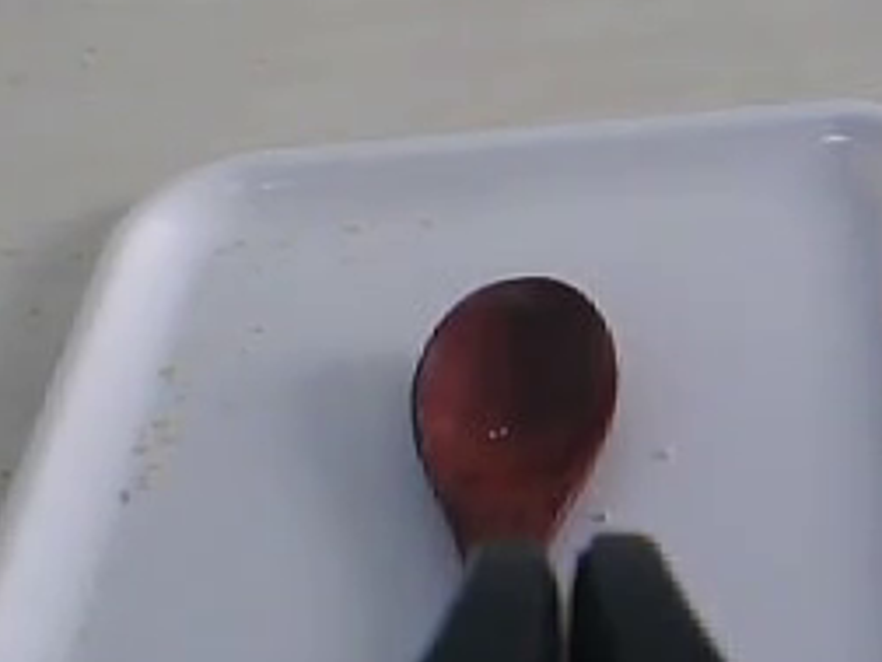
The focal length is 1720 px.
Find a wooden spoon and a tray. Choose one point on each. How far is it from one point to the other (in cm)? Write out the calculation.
Wooden spoon: pixel (519, 401), depth ≈ 33.4 cm
Tray: pixel (162, 590), depth ≈ 33.2 cm
Difference across the image ≈ 7.7 cm
Depth difference = 33.4 − 33.2 = 0.2 cm
Distance = √(difference across the image² + depth difference²) = √(7.7² + 0.2²) = 7.7 cm
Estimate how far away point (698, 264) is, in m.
0.38
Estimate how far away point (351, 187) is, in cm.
41.6
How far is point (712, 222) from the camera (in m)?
0.39
